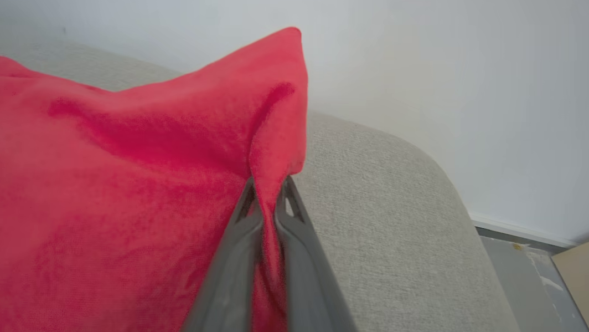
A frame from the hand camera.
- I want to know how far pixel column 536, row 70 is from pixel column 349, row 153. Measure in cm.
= 33.0
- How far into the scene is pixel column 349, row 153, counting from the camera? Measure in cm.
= 28.0
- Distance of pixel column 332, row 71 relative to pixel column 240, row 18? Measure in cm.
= 14.4
